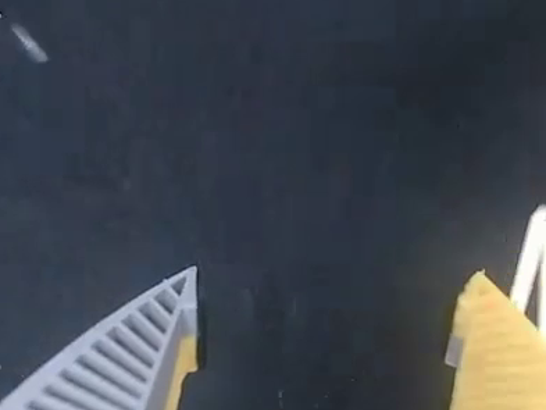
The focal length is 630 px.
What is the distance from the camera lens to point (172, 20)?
18.6 centimetres

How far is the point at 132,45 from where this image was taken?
0.618ft

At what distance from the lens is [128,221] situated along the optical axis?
20.8 cm

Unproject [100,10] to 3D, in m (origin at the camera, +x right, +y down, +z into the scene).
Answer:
(-0.051, -0.057, 0.185)

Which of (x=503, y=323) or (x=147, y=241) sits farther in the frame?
(x=147, y=241)

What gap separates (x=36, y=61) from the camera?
0.622ft

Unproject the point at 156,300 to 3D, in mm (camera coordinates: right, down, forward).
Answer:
(-21, 17, 115)

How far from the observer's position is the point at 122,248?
211mm

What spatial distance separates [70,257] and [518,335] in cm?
15.2

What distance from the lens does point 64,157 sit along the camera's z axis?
7.83 inches

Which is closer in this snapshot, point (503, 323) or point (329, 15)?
point (503, 323)

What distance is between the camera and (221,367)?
0.228m

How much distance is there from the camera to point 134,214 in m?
0.208

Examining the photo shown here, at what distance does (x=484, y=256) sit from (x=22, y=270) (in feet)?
0.507

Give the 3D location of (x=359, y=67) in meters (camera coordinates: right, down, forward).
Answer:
(0.026, -0.042, 0.191)

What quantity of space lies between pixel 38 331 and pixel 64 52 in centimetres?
9.6

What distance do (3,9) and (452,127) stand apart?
0.140m

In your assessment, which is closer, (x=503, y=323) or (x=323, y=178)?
(x=503, y=323)

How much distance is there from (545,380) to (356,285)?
12.4 cm

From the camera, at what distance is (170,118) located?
19.6cm

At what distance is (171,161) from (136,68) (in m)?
0.031
